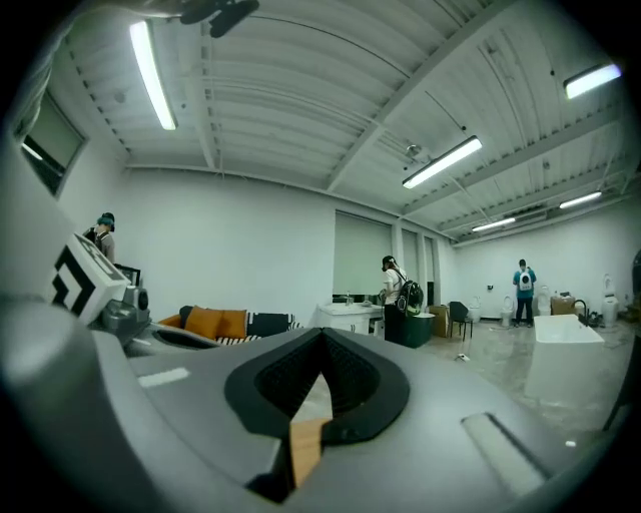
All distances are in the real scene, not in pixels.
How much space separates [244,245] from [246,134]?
1545 millimetres

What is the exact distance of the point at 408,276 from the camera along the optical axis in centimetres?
345.8

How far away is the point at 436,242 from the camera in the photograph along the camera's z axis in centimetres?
395.0

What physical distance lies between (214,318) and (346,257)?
2279 mm

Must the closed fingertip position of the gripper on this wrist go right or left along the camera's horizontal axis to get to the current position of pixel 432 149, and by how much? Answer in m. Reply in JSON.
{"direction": "right", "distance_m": 1.469}

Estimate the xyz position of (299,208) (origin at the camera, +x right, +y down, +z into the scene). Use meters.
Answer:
(-0.398, -0.789, 2.507)

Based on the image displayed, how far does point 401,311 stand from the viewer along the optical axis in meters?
1.69

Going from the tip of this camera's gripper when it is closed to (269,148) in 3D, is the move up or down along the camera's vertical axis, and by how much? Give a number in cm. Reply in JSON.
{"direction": "up", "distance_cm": 156.7}

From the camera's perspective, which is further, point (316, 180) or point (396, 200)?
point (396, 200)

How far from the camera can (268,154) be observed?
6.378 ft

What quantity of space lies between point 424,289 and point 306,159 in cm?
389.3

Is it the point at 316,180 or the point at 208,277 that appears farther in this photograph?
the point at 316,180

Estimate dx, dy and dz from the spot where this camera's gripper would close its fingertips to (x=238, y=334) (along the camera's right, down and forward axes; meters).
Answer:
(-1.015, 0.904, 1.471)

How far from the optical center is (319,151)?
1.89 meters

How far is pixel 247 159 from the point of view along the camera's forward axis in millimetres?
2014

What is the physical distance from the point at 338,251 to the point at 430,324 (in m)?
2.38

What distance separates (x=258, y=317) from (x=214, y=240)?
1261 millimetres

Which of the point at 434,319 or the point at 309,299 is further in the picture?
the point at 434,319

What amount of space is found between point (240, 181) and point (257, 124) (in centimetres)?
102.5

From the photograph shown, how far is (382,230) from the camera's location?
11.011 ft

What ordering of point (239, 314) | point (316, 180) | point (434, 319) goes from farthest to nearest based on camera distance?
point (434, 319), point (316, 180), point (239, 314)

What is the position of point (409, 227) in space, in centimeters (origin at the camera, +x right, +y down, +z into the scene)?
(221.2, -70.1, 357.9)

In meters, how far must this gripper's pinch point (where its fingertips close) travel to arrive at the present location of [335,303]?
2.57

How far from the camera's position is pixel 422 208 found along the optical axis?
275.9 cm

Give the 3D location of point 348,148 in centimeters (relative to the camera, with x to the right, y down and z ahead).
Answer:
(33.5, -144.4, 180.0)

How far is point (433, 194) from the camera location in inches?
97.31

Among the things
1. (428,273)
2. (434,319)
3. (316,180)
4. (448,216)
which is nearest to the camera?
(316,180)
